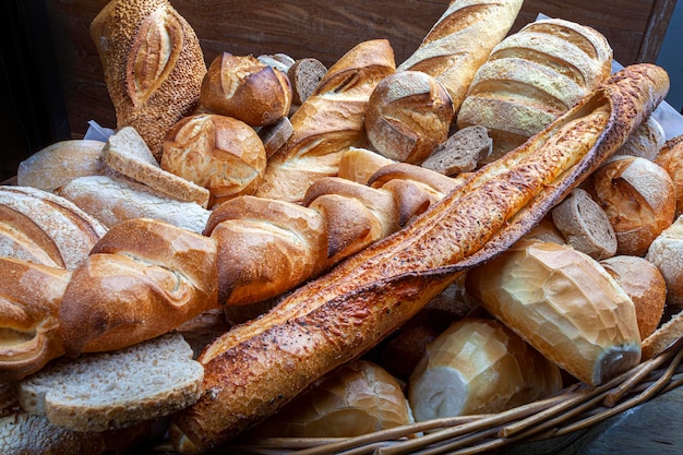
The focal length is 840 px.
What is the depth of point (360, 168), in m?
0.802
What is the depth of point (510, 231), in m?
0.636
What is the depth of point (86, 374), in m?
0.525
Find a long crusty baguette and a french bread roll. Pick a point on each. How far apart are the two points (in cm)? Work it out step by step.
Long crusty baguette: pixel (406, 265), depth ≈ 60.9 cm
French bread roll: pixel (562, 308), depth ≈ 59.1 cm
Gap in the image plane ≈ 11.3 cm
Depth gap = 60.9 - 59.1 = 1.8 cm
Distance = sqrt(gap in the image plane^2 + depth gap^2) = sqrt(11.3^2 + 1.8^2) = 11.4 cm
